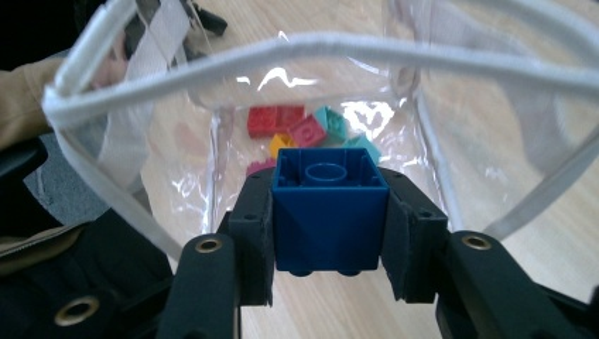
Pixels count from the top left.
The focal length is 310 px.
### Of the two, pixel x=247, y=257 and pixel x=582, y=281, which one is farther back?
Looks like pixel x=582, y=281.

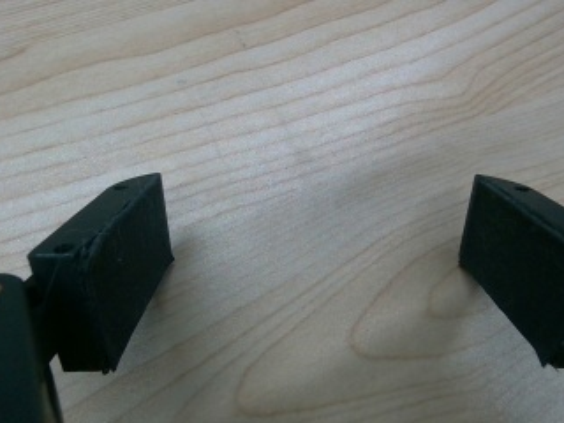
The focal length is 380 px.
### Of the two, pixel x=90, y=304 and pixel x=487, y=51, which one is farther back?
Looks like pixel x=487, y=51.

